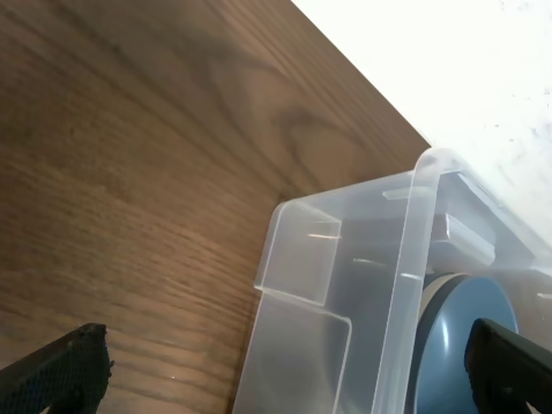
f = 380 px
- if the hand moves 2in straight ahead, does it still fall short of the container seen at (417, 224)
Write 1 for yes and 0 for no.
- 1
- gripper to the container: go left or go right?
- right
